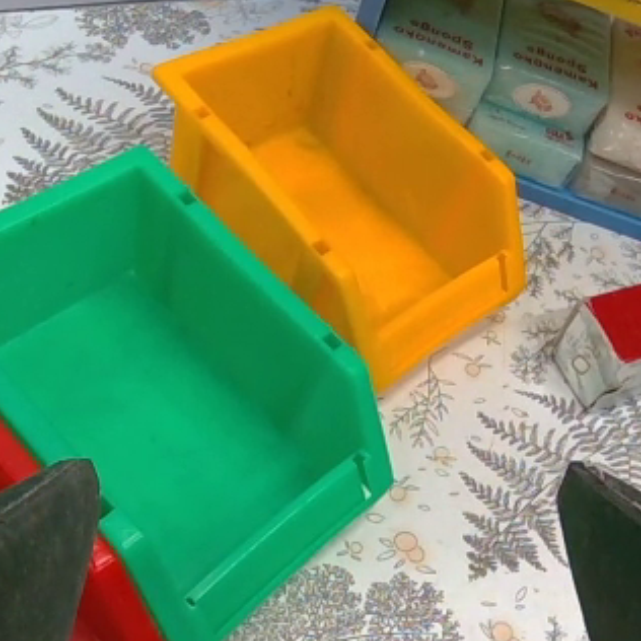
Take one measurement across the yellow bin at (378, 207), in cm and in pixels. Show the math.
Physical size ≈ 18.4 cm
Edge pixels: (223, 44), (478, 317)
Apparent size = √((478 − 223)² + (317 − 44)²) = 374 px
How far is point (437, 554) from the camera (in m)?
0.373
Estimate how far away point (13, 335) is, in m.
0.363
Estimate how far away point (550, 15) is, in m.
0.488
